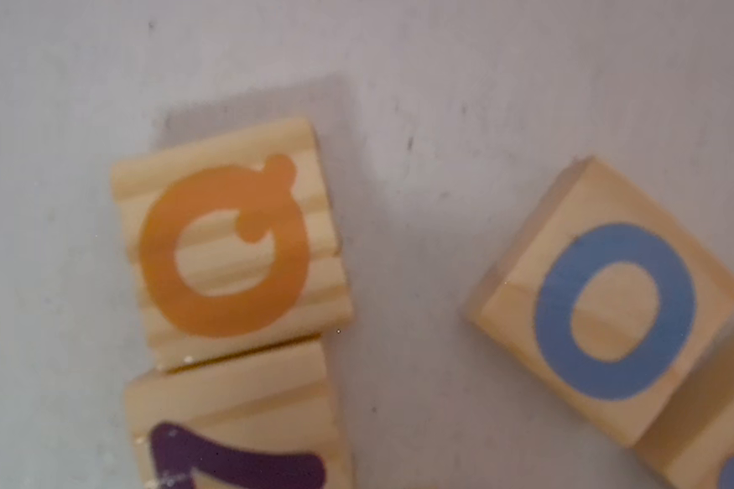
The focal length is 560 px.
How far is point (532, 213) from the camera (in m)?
0.098
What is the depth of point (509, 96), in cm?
9.8
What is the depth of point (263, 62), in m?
0.096
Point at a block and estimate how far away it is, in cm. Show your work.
Location: (604, 296)
Opposite edges: (541, 379), (670, 217)
Size in the image = sqrt((670 - 541)**2 + (379 - 217)**2) = 207 px
Real size ~ 3.0 cm
Depth = focal length * real size / size in the image = 560 * 3.0 / 207 = 8.1 cm
